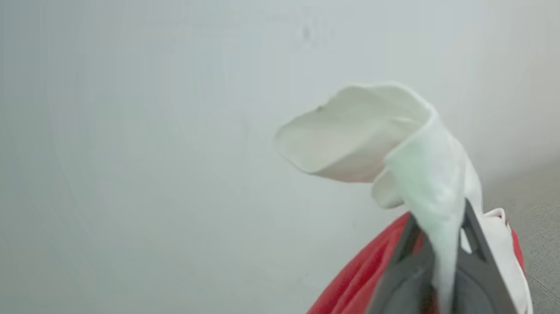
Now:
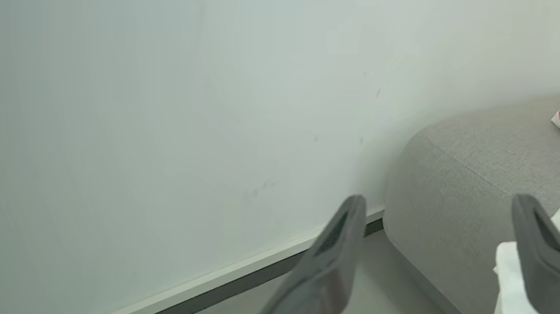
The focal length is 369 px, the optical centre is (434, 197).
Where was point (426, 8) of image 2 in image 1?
[454, 93]
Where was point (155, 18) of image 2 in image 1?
[199, 145]
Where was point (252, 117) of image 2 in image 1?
[290, 217]
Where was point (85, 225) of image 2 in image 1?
out of view
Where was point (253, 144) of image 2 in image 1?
[291, 241]
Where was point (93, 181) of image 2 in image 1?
[143, 295]
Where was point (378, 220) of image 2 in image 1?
hidden
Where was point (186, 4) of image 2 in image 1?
[227, 128]
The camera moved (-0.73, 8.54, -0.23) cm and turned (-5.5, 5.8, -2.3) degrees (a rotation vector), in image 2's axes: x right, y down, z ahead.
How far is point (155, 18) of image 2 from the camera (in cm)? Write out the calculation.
Same point in image 1: (199, 145)
Lens distortion: too large to triangulate
Depth by eye ≈ 39.0 cm
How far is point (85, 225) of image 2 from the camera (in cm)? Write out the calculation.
Same point in image 1: out of view, so can't triangulate
Depth by eye ≈ 43.7 cm
